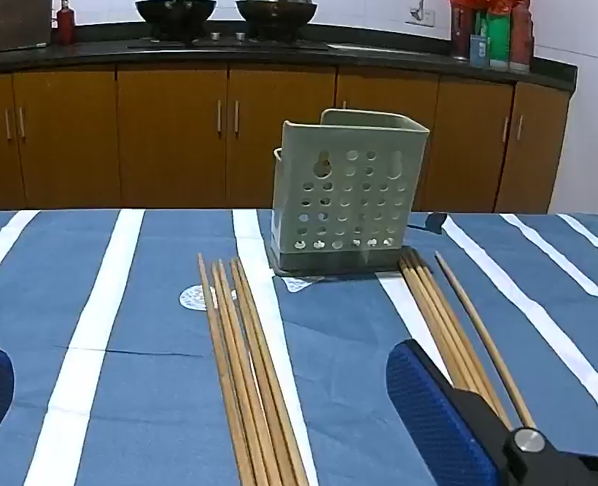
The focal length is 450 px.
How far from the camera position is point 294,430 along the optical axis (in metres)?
0.259

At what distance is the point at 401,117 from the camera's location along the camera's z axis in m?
0.428

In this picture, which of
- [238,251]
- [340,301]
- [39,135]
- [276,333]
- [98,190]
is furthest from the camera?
[98,190]

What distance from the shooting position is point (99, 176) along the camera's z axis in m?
1.476

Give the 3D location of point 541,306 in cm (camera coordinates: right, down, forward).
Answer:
(25.4, 6.6, 41.4)

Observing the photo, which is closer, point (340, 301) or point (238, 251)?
point (340, 301)

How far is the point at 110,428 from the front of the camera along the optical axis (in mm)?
236

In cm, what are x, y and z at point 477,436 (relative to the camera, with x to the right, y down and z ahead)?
(3.6, 3.7, 7.8)

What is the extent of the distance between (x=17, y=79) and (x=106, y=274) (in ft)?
4.261

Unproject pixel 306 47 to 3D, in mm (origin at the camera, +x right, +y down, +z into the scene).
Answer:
(51, -707, 1545)

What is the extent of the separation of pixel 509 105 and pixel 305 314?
1.708 metres

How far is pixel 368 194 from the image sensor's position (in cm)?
40.2

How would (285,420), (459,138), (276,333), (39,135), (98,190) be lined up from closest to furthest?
(285,420) → (276,333) → (39,135) → (98,190) → (459,138)

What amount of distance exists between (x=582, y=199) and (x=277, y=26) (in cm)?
152.8

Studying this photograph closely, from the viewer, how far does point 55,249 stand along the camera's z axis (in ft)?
1.335

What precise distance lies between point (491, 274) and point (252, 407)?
12.51 inches

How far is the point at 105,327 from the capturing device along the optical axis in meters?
0.319

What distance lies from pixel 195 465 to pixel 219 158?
140.5cm

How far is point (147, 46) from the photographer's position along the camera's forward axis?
1.424 m

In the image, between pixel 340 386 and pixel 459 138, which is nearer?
pixel 340 386

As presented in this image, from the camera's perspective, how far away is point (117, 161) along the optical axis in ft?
4.811

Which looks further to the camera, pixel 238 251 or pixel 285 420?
pixel 238 251

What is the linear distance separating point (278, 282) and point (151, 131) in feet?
3.995
